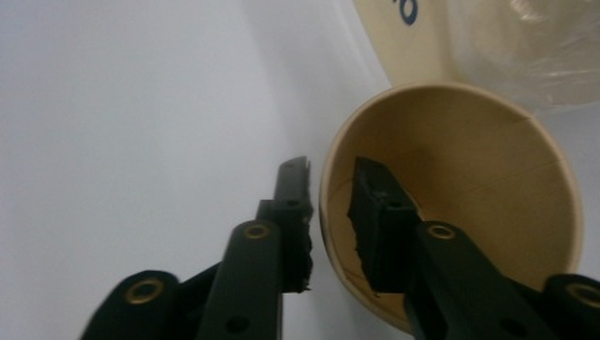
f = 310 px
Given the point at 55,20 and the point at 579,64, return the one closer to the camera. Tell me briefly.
The point at 579,64, it seems.

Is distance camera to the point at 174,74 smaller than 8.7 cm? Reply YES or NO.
NO

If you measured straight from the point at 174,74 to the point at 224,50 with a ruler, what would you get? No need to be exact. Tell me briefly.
About 3 cm.

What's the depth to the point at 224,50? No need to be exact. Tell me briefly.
It's roughly 19 cm from the lens.

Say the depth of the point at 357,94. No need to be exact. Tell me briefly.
Looks like 19 cm.

